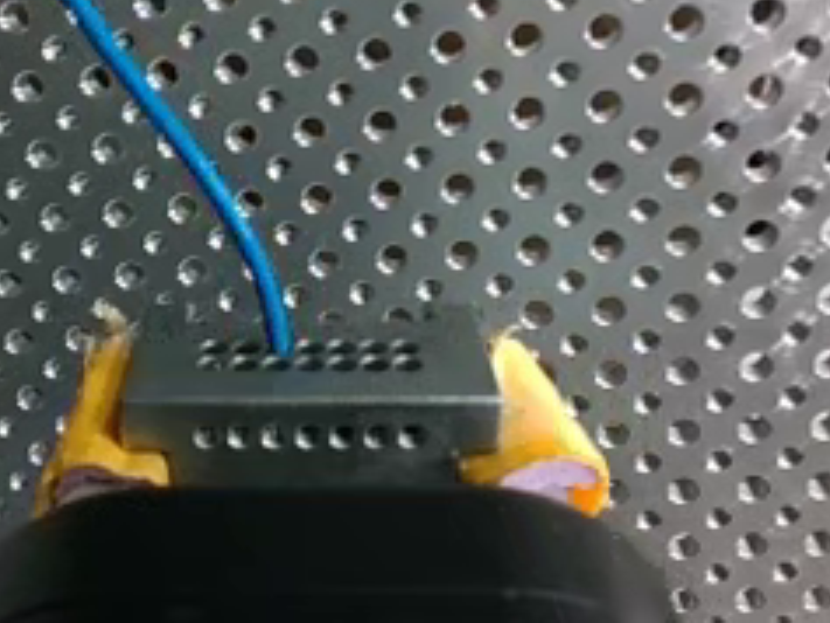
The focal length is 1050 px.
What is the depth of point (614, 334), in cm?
30.6
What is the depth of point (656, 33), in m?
0.277
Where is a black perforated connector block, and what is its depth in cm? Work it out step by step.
Pixel: (362, 411)
Edges: (127, 397), (499, 397)
Apparent size = 499 - 127 = 372 px
Physical size ≈ 4.4 cm
Distance from the camera = focal length × physical size / apparent size = 1050 × 4.4 / 372 = 12.4 cm
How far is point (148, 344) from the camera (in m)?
0.136
